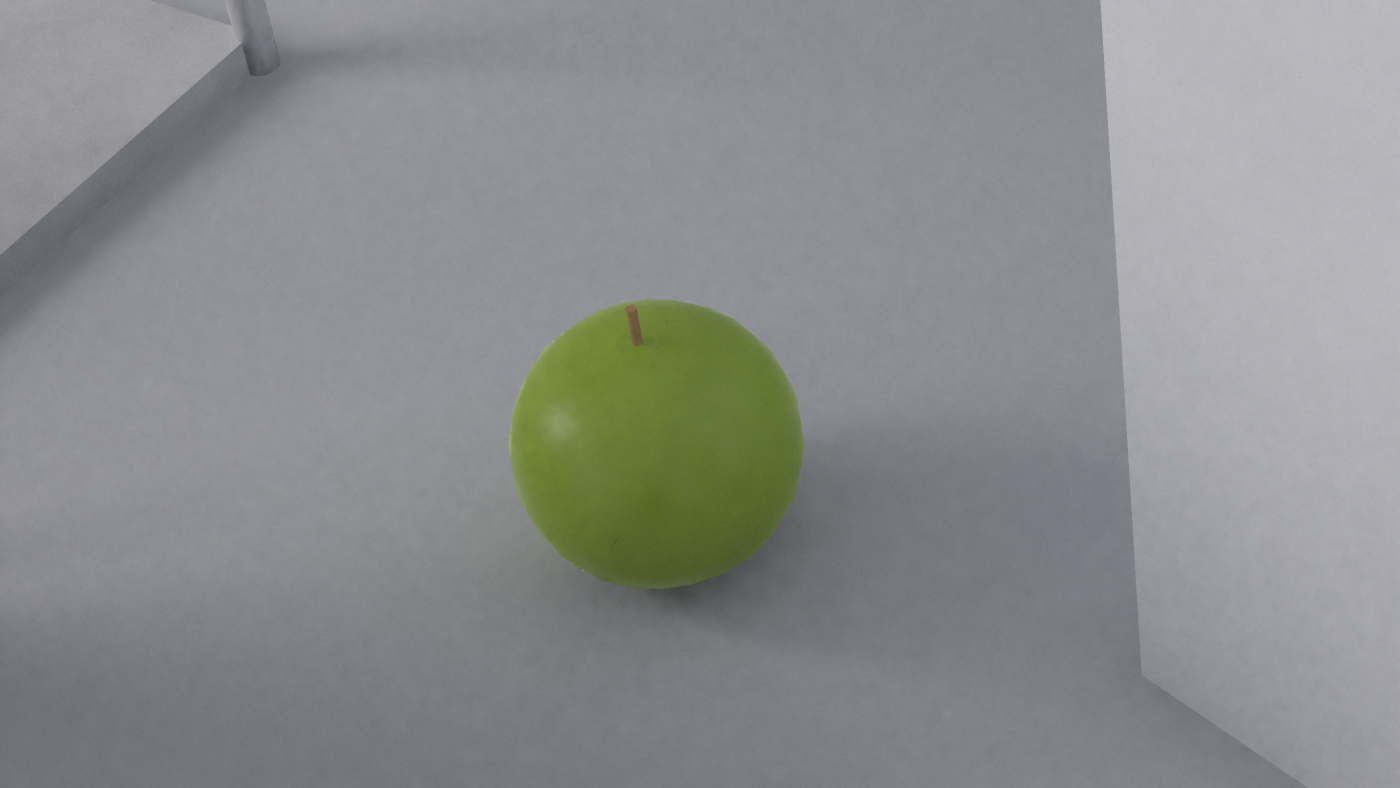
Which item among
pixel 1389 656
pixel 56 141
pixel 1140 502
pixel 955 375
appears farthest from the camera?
pixel 56 141

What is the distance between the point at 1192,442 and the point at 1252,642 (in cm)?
5.0

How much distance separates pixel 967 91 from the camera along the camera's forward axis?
0.900m

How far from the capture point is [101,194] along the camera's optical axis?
0.910 m

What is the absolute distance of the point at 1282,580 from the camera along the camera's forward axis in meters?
0.671

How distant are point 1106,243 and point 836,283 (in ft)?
0.226

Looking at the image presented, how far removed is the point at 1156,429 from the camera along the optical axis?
0.678 metres

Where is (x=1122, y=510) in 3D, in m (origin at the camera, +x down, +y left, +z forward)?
(0.027, -0.098, 0.774)

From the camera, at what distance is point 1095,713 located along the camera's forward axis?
2.391 ft

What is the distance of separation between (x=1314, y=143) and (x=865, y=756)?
0.657 ft

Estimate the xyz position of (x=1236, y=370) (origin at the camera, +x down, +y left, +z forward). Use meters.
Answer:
(-0.005, -0.103, 0.644)

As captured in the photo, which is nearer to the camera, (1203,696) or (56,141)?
(1203,696)

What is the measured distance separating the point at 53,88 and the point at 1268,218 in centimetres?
43.7

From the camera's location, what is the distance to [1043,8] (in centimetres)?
92.3

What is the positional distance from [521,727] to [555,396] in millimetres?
75

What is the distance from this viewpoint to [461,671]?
2.504 feet

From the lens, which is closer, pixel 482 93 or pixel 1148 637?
pixel 1148 637

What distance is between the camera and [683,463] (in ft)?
2.405

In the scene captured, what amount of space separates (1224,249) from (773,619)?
178 mm

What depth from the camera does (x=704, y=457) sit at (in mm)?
734

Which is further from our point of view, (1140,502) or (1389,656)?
(1140,502)

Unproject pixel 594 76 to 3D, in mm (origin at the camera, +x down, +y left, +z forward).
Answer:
(-88, 29, 927)

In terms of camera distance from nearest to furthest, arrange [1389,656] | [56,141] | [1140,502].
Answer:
[1389,656]
[1140,502]
[56,141]
